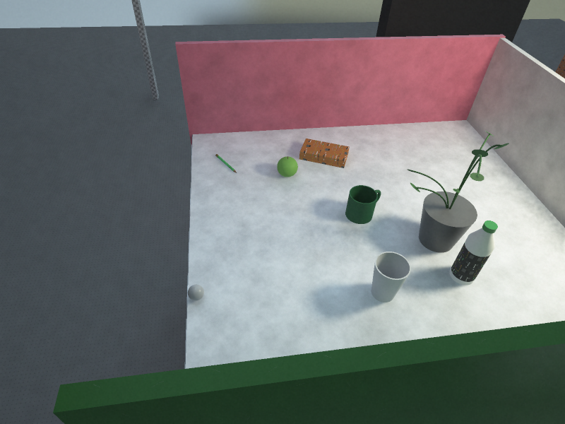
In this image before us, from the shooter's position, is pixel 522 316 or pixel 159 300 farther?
pixel 159 300

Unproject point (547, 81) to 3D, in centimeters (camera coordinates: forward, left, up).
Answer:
(120.9, -82.2, 40.4)

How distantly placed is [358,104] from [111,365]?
5.076ft

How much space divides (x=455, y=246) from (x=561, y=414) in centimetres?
65.1

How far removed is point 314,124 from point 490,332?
4.205ft

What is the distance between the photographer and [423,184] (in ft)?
4.315

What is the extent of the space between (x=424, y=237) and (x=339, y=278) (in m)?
0.279

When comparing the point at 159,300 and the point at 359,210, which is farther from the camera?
the point at 159,300

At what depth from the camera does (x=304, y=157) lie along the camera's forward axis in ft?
4.534

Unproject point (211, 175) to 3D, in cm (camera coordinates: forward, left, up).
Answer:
(131.4, 23.9, 12.3)

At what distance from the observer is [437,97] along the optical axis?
1535 millimetres

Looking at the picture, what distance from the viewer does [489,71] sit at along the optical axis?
1.466m

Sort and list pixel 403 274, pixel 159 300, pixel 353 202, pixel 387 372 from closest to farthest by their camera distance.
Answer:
pixel 387 372, pixel 403 274, pixel 353 202, pixel 159 300

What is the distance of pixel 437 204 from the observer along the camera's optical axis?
1.057m

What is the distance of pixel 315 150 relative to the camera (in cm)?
137.8

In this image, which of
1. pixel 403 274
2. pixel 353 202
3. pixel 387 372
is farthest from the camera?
pixel 353 202

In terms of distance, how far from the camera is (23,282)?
2.047m

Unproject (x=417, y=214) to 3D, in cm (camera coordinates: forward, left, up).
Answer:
(121.0, -41.8, -0.8)

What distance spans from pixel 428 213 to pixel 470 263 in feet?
0.526

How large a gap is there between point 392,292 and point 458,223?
0.857 feet

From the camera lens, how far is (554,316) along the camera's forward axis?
96.4 centimetres

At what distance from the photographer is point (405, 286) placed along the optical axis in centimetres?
101.3
